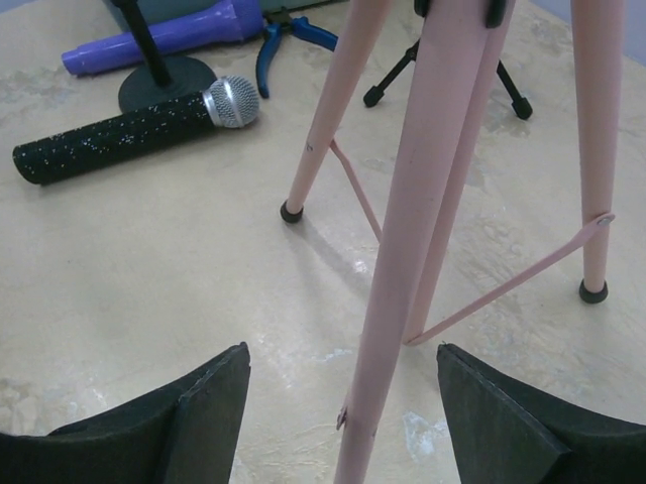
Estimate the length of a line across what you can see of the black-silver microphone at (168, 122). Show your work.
Real size ≈ 23.2 cm
Edges: (20, 172), (256, 94)
Apparent size = √((256 - 20)² + (172 - 94)²) = 249 px
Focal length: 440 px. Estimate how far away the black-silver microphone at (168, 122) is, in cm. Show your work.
Distance = focal length · real size / apparent size = 440 · 23.2 / 249 = 41.0 cm
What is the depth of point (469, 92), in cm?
9.5
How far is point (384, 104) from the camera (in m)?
0.471
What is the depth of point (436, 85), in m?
0.092
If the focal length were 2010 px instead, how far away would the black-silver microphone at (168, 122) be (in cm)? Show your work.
Distance = focal length · real size / apparent size = 2010 · 23.2 / 249 = 187.3 cm
